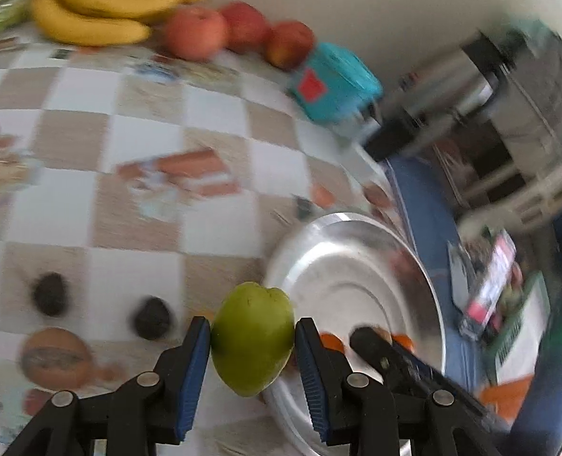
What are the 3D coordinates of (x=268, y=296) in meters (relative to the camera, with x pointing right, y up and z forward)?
(-0.005, -0.029, 0.120)

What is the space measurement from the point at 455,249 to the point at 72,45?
607mm

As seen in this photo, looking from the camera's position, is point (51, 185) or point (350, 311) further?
point (350, 311)

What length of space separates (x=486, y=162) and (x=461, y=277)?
549 millimetres

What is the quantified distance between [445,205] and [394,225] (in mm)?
226

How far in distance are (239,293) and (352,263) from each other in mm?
187

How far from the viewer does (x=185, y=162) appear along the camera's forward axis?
0.230 metres

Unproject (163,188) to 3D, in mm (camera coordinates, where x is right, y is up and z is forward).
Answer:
(-90, 31, 210)

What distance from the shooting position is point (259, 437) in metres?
0.170

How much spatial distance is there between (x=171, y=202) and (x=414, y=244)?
31.3 cm

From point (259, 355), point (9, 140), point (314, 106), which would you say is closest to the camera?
point (259, 355)

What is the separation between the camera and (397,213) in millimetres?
374

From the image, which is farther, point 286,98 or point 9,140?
point 286,98

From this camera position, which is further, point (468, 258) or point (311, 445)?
point (468, 258)

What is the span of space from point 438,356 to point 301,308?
0.177m

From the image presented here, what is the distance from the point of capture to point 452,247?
1.420 ft

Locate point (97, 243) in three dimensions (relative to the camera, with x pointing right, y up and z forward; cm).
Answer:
(-12.2, -0.9, 16.8)

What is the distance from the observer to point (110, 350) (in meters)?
0.146

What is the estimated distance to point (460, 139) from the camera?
74.5 centimetres

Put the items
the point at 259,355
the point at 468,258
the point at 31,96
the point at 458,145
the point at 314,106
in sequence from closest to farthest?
the point at 259,355, the point at 31,96, the point at 314,106, the point at 468,258, the point at 458,145

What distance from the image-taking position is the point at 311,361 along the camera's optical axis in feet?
0.301

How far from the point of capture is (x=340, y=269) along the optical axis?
10.73 inches

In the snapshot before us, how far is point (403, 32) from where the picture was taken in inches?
16.76
